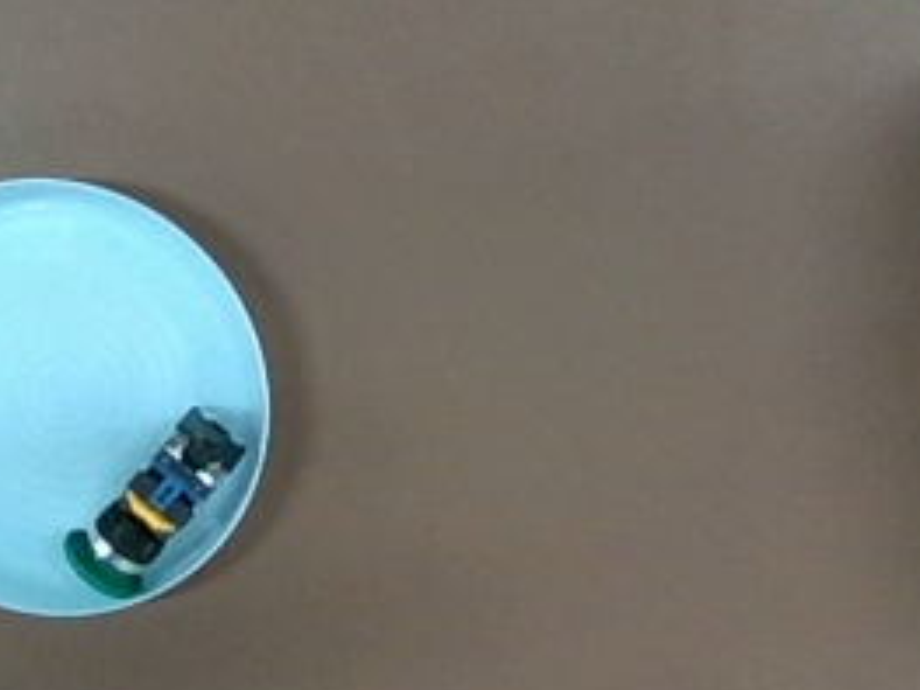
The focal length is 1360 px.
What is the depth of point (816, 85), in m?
0.544
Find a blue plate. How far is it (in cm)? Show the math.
Location: (29, 337)
Edge pixels: (50, 180), (50, 614)
Span in pixels = 614 − 180 = 434 px
Actual span ≈ 18.5 cm
Depth = focal length × actual span / span in pixels = 1360 × 18.5 / 434 = 58.0 cm
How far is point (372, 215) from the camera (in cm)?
56.2
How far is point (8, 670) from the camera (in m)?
0.601
